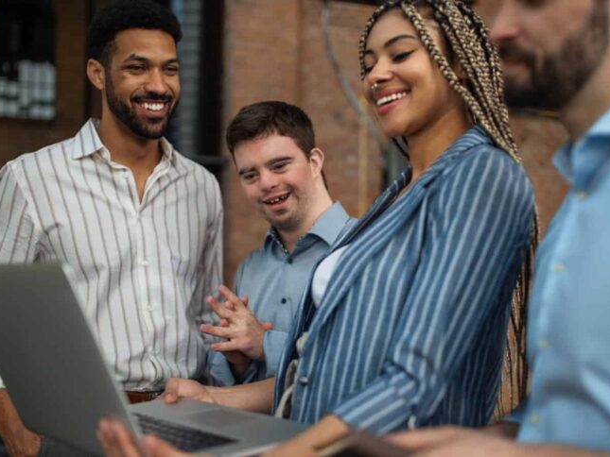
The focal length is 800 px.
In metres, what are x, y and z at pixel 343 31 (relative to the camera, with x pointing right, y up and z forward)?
(0.39, 1.98, 8.04)

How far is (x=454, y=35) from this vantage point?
168cm

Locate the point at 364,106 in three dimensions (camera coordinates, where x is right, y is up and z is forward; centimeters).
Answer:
(59, 122, 797)

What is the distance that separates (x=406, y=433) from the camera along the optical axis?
1182 millimetres

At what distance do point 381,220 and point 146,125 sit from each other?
123 centimetres

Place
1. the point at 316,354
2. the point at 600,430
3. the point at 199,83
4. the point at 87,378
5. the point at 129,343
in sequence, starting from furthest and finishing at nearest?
the point at 199,83
the point at 129,343
the point at 316,354
the point at 87,378
the point at 600,430

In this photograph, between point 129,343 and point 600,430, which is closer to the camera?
point 600,430

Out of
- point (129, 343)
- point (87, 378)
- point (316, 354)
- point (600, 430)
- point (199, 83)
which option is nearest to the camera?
point (600, 430)

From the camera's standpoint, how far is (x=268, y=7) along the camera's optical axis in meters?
7.70

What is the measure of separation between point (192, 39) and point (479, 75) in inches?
247

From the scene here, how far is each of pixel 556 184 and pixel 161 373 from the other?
6987mm

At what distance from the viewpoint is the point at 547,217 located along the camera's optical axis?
855cm

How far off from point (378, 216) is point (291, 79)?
619 centimetres

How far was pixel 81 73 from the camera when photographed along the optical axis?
13631 mm

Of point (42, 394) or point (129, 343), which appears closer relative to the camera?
point (42, 394)

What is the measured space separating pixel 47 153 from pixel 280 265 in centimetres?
84

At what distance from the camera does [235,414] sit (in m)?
1.67

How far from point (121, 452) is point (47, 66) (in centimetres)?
1364

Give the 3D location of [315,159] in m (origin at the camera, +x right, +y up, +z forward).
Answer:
(0.04, 0.24, 2.79)

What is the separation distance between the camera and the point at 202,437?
1480 mm

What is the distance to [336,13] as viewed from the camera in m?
8.01

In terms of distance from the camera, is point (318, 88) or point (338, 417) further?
point (318, 88)

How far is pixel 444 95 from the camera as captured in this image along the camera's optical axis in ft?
5.52
